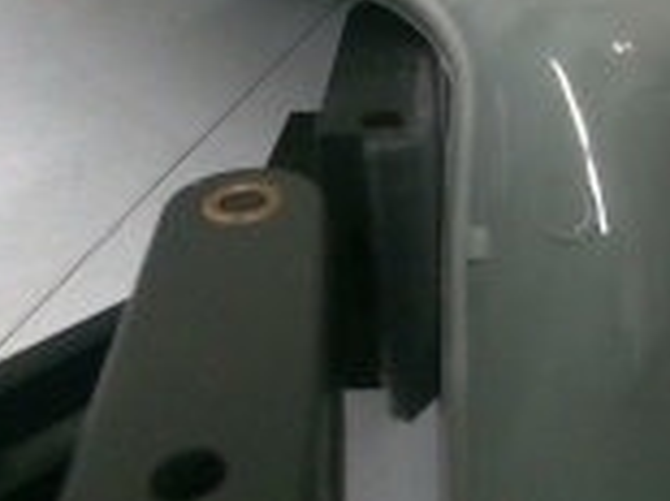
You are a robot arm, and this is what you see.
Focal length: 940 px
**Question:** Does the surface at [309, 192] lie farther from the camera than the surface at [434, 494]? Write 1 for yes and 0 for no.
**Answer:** 0

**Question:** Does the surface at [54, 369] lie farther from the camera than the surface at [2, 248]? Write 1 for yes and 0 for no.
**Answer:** 0

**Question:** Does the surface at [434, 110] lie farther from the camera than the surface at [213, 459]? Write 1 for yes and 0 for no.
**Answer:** 1

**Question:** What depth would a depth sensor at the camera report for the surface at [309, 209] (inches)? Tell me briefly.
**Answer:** The surface at [309, 209] is at a depth of 3.1 inches.

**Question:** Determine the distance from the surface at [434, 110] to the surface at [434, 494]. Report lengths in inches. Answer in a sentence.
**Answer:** From the surface at [434, 110] to the surface at [434, 494] it is 1.9 inches.

